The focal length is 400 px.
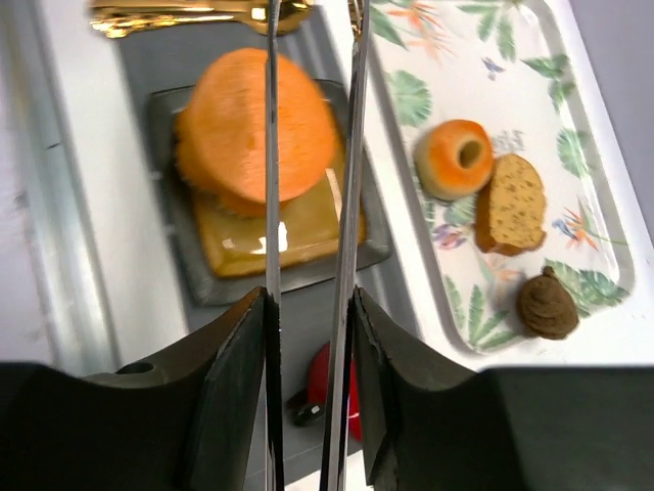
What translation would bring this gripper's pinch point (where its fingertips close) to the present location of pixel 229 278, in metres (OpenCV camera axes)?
(-0.079, 0.007, 0.200)

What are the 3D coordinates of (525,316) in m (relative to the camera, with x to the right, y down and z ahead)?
(0.219, 0.072, 0.440)

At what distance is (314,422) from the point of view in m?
0.355

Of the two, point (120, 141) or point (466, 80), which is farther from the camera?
point (466, 80)

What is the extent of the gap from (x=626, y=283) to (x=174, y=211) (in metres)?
0.567

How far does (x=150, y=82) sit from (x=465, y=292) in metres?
0.383

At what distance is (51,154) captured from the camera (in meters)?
0.333

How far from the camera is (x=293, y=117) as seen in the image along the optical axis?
0.986 ft

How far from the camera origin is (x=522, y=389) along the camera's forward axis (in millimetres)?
33

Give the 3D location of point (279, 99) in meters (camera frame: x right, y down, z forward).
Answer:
(-0.035, -0.112, 0.295)

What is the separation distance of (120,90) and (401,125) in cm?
28.6

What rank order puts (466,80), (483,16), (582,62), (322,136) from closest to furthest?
(322,136), (466,80), (483,16), (582,62)

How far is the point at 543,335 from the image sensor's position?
430 mm

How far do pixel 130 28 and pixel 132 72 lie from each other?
4.5 cm

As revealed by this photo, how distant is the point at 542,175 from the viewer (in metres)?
0.512

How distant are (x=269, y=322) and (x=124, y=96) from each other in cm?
32.1

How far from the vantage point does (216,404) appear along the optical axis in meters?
0.080

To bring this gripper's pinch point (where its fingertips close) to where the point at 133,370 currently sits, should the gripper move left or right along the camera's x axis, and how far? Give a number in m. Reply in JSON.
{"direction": "left", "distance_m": 0.029}

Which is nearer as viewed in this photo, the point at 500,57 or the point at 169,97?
the point at 169,97

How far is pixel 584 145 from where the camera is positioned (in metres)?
0.548

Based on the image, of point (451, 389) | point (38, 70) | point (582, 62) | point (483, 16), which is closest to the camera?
point (451, 389)

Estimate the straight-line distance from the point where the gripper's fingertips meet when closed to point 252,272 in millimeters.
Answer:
218

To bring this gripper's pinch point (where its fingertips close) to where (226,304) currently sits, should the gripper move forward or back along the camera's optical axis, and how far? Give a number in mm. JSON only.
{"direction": "forward", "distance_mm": 196}

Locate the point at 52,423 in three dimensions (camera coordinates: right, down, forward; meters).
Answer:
(-0.026, 0.016, 0.038)

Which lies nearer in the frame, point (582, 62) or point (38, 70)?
point (38, 70)

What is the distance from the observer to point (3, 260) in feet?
0.999

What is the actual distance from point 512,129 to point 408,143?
16.0 cm
